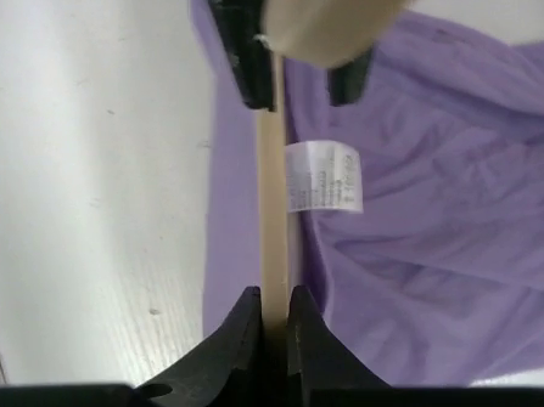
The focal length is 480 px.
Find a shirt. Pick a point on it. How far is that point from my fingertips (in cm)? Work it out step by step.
Where the fingertips would meet: pixel (281, 298), depth ~ 14.9 cm
Shirt: pixel (478, 235), depth ~ 31.3 cm
Ahead = object depth - fingertip depth = 31.3 - 14.9 = 16.4 cm
Right of the fingertips ~ 12.3 cm
Down from the fingertips ~ -2.0 cm
Total distance = sqrt(ahead**2 + right**2 + down**2) = sqrt(16.4**2 + 12.3**2 + (-2.0)**2) = 20.6 cm
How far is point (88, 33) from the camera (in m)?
0.339
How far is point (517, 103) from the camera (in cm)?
30.4
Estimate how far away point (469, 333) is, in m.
0.321
